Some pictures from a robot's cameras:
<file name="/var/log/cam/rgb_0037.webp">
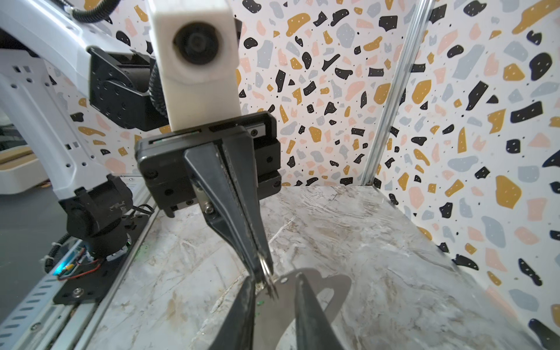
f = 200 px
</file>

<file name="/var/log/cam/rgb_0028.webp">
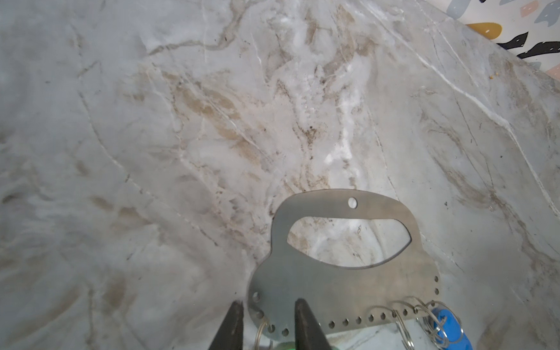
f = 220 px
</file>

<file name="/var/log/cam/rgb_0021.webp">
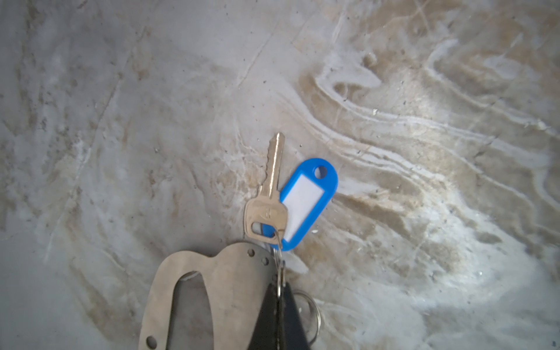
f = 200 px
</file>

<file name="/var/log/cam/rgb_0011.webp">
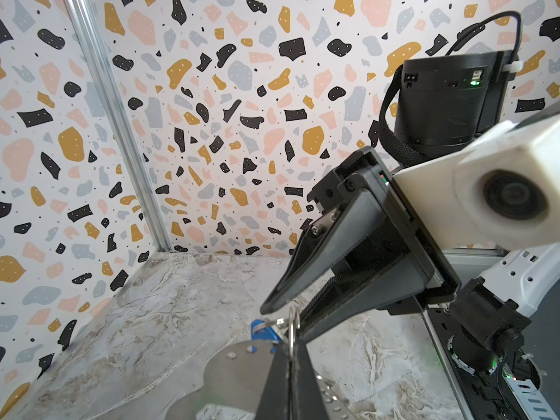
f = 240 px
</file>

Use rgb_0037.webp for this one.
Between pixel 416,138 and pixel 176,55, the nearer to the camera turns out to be pixel 176,55.
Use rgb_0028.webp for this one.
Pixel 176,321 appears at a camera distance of 3.8 inches.
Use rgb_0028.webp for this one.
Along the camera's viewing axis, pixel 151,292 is 3.8 inches out.
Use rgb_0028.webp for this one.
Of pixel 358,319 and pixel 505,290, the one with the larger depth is pixel 505,290.
